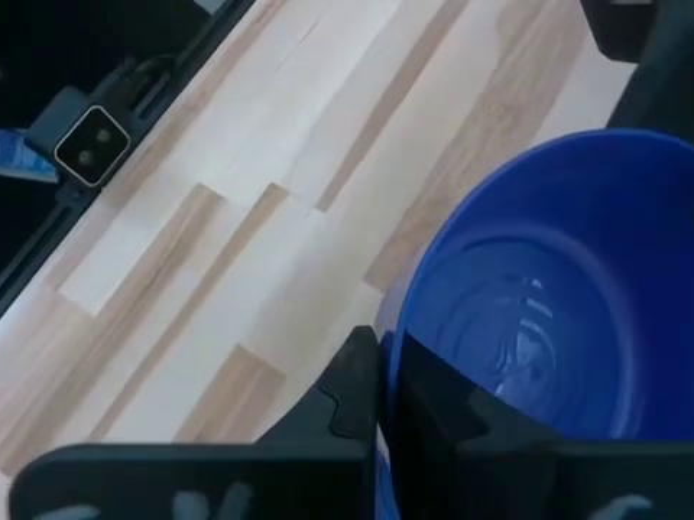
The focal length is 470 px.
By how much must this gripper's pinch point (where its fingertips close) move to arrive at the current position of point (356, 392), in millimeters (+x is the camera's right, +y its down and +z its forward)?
(-6, 2, -36)

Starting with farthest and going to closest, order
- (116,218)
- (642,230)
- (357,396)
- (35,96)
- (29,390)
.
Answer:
(35,96) > (116,218) > (29,390) > (642,230) > (357,396)

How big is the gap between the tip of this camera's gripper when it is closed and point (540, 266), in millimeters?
55

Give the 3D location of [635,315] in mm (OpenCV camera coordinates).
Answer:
(83, 16, 137)

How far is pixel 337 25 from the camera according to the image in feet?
1.127

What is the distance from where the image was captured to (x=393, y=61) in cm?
33.3

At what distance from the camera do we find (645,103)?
5.07 inches

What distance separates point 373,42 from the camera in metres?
0.338

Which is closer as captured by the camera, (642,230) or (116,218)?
(642,230)

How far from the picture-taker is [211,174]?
31.3 cm

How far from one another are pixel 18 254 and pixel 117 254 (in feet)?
0.225

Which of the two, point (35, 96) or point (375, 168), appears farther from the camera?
point (35, 96)

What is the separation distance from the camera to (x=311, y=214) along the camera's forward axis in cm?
30.3

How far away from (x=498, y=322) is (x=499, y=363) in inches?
0.44

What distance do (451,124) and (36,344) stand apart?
301mm

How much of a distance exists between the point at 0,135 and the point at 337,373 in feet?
2.119

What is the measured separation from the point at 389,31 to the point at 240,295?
0.713ft

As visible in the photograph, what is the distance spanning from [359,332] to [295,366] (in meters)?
0.183

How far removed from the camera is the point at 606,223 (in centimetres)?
13.0

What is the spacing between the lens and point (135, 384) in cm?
27.5

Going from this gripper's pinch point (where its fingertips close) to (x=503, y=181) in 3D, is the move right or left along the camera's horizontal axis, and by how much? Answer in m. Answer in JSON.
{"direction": "right", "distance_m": 0.030}

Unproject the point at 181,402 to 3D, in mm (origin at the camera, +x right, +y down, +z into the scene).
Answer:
(-97, 83, 271)

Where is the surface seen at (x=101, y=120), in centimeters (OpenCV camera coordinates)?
(-15.1, -8.6, 28.3)

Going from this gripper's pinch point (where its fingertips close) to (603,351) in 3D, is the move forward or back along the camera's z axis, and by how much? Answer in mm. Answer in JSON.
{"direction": "forward", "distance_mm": 28}

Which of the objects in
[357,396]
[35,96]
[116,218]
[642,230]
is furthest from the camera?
[35,96]

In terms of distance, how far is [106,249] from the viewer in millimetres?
300

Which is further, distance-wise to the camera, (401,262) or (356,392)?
(401,262)
